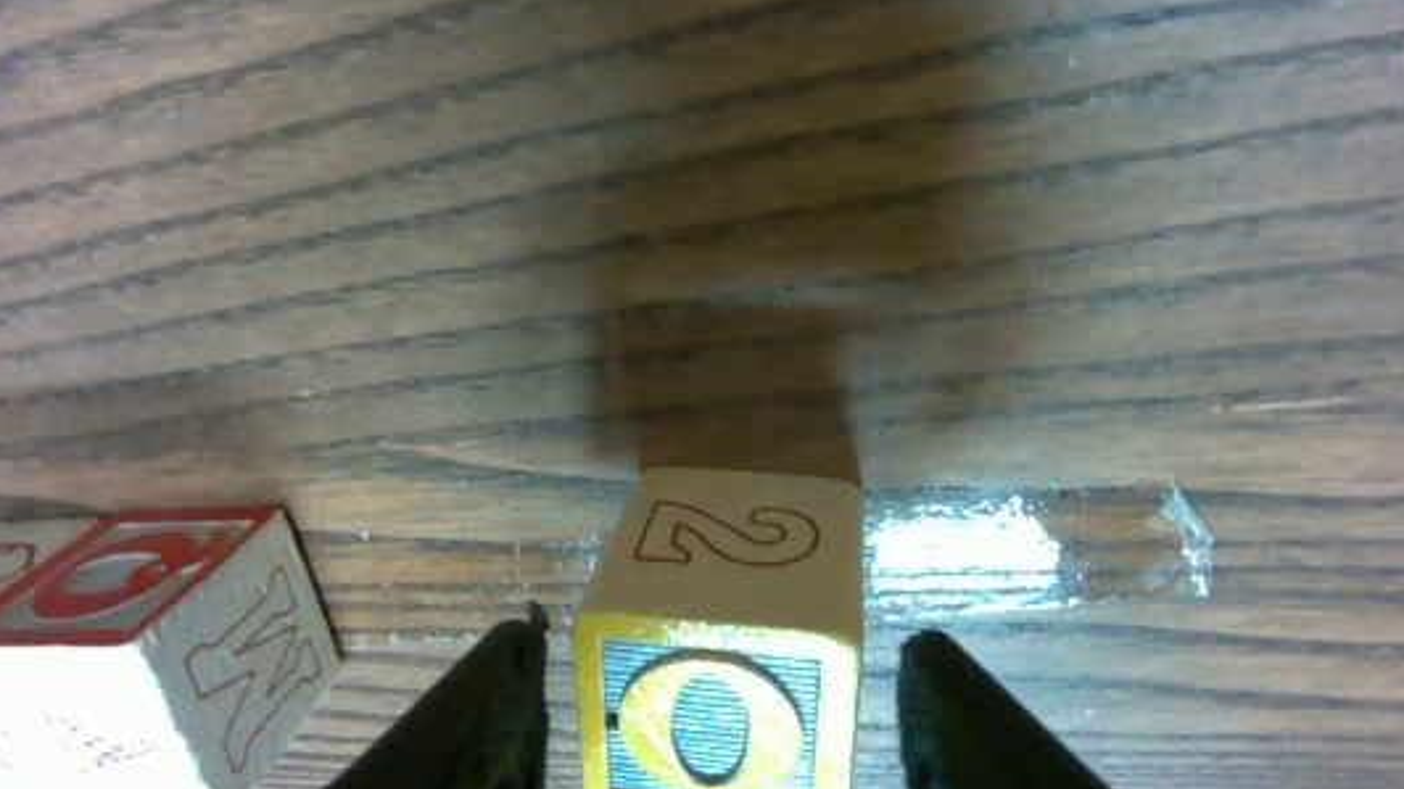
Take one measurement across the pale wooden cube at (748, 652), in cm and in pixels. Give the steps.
Actual size ≈ 2.9 cm
Edges: (577, 644), (859, 658)
Size in pixels = √((859 − 577)² + (658 − 644)²) = 282 px
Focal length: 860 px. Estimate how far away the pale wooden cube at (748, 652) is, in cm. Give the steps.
Distance = focal length × actual size / size in pixels = 860 × 2.9 / 282 = 8.8 cm
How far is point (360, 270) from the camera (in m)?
0.108
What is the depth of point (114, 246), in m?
0.111
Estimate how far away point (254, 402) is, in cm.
11.8
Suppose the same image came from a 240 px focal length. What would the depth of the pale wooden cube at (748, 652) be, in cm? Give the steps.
Distance = focal length × actual size / size in pixels = 240 × 2.9 / 282 = 2.5 cm
